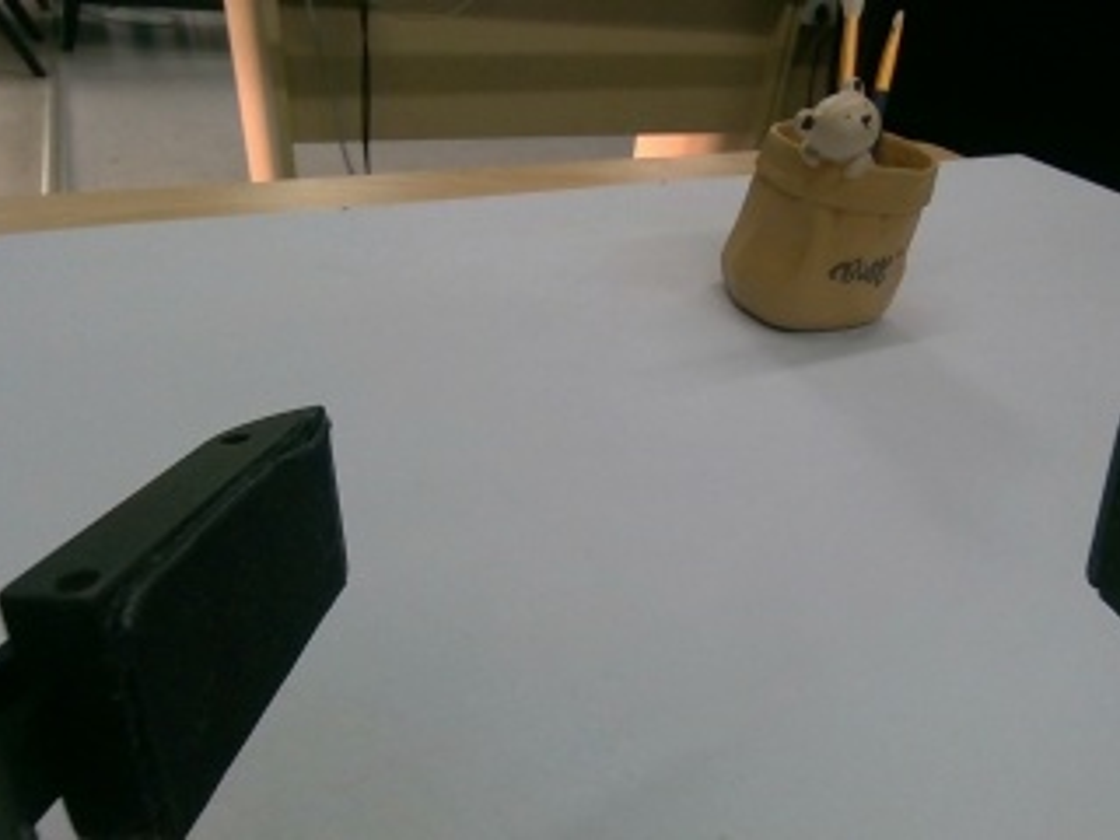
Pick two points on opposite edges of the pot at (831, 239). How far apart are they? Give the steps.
True size ≈ 7.6 cm
Edge pixels: (760, 147), (925, 206)
Size in the image = sqrt((925 - 760)^2 + (206 - 147)^2) = 175 px
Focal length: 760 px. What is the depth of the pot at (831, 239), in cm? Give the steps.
Depth = focal length * true size / size in the image = 760 * 7.6 / 175 = 33.0 cm
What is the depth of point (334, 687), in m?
0.175
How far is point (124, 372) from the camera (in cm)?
25.6
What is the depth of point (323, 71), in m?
1.403
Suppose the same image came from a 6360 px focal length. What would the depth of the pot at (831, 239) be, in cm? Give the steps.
Depth = focal length * true size / size in the image = 6360 * 7.6 / 175 = 276.2 cm
